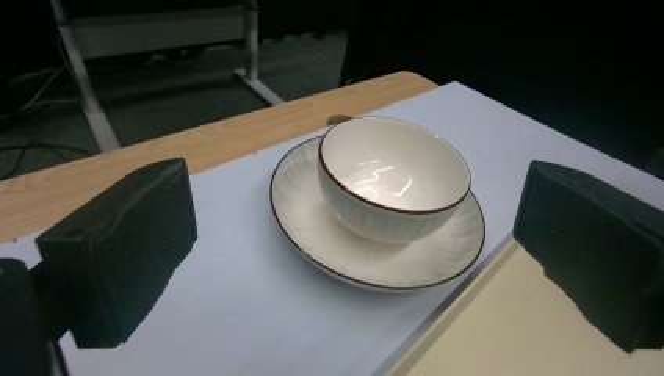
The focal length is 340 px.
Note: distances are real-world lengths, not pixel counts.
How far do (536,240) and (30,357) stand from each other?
9.8cm

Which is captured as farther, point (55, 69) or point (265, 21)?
point (265, 21)

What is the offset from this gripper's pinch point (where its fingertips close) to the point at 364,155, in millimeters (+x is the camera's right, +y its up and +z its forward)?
(23, 24, 192)

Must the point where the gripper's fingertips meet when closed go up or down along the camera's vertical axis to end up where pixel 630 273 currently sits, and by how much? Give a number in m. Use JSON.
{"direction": "down", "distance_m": 0.020}

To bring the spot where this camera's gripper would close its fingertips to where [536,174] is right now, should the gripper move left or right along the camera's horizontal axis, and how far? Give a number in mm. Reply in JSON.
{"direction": "right", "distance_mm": 45}

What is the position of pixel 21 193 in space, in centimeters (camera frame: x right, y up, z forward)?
(-27.5, -0.5, 29.8)

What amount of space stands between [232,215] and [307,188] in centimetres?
7.0

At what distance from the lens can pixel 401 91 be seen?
0.56 m

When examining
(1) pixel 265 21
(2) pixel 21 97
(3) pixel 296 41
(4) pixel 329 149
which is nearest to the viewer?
(4) pixel 329 149

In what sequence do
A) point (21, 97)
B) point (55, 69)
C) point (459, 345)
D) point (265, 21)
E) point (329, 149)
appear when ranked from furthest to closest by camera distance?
point (265, 21) → point (55, 69) → point (21, 97) → point (329, 149) → point (459, 345)

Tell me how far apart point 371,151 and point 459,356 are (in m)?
0.17

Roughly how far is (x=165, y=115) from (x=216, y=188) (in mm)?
1449

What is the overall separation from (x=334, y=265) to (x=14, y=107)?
6.128 feet

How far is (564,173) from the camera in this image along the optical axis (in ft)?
0.26

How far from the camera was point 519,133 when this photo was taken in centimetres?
46.6

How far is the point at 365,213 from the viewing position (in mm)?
223

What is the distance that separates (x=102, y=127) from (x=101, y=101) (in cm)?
27.8

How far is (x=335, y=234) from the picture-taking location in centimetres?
28.4

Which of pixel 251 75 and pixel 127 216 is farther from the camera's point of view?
pixel 251 75

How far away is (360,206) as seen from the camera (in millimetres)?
220

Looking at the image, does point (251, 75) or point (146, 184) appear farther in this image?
point (251, 75)

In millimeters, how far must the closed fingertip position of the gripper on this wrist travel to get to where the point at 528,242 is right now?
54

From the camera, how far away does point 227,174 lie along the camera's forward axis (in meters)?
0.33

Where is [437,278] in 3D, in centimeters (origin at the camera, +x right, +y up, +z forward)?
(7.7, -6.5, 24.6)

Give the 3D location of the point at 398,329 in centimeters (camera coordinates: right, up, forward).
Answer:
(4.6, -9.8, 23.4)

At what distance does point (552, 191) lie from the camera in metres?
0.08

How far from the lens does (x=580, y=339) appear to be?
24.6 cm
